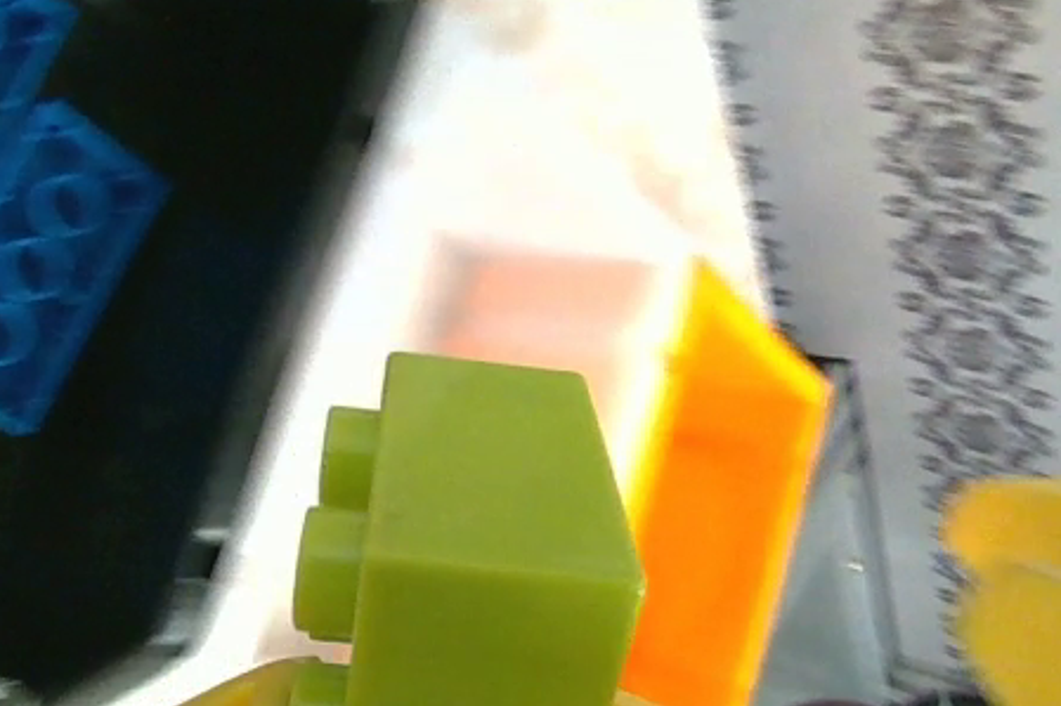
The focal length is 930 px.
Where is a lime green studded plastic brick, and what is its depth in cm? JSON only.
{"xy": [471, 619], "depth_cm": 6.5}
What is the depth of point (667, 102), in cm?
39.7
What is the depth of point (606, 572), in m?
0.064
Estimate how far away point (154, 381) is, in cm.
19.8
